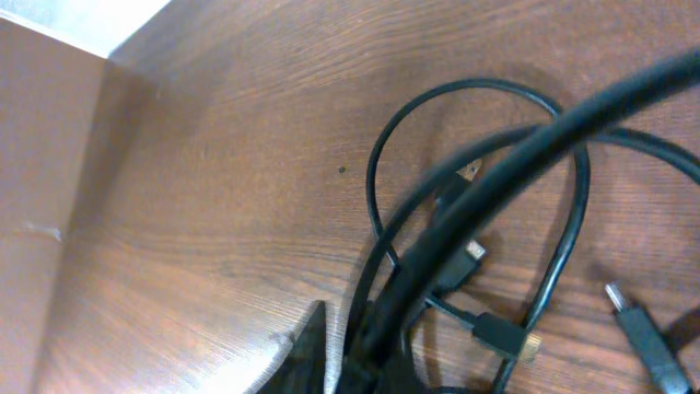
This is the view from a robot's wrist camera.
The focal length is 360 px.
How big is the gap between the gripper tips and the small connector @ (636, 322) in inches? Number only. 4.5
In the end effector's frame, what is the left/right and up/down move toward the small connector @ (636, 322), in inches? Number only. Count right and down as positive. 4.3, 1.1
